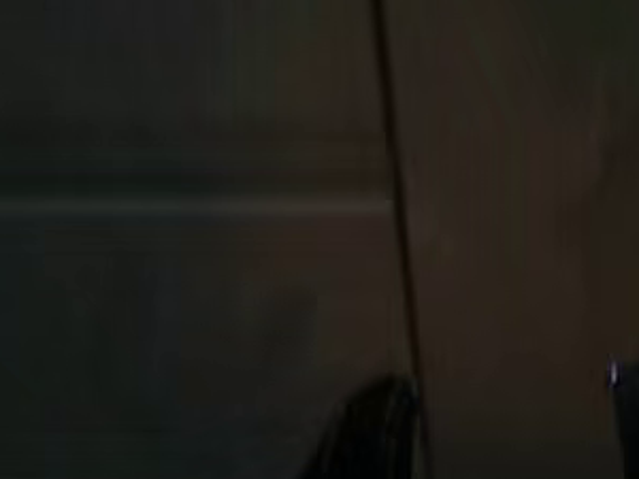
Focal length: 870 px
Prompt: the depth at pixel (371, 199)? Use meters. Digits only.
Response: 0.292

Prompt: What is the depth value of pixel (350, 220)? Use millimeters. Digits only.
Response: 302

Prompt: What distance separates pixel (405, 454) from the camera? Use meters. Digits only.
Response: 0.093

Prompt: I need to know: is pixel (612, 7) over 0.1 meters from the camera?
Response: yes

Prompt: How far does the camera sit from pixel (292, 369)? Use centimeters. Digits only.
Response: 38.3

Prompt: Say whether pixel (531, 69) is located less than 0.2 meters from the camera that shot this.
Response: no

